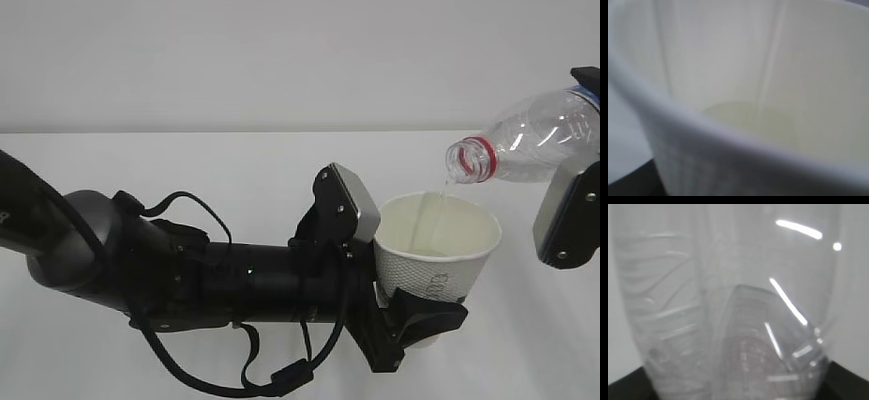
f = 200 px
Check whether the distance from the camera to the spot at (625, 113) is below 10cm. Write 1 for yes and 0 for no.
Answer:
0
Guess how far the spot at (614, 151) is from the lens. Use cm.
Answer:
21.6cm.
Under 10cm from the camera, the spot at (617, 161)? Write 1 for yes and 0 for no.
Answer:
0
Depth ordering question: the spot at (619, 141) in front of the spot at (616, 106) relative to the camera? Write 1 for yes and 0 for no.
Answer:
1
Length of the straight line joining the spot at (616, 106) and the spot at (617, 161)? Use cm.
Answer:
8.5cm.
